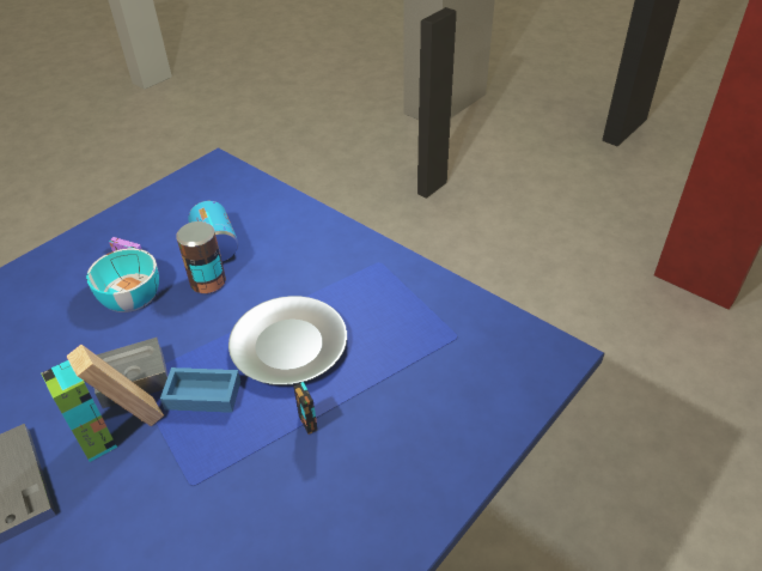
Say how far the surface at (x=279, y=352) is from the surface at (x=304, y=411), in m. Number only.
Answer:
0.179
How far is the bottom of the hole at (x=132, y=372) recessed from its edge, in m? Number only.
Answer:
0.007
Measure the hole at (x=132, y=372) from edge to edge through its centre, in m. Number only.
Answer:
0.026
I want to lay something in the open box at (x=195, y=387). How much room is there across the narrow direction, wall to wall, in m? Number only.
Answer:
0.046
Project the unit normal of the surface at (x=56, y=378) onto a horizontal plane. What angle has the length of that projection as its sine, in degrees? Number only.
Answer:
0
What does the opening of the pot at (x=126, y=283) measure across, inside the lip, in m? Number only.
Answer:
0.112
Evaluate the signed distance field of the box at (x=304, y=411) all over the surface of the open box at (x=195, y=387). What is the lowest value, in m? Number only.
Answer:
0.103
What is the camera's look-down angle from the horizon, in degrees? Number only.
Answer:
44
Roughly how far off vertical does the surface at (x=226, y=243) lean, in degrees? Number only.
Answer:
0
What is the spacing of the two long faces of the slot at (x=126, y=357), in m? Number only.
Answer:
0.024
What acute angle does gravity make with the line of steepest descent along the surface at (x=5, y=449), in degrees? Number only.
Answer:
90
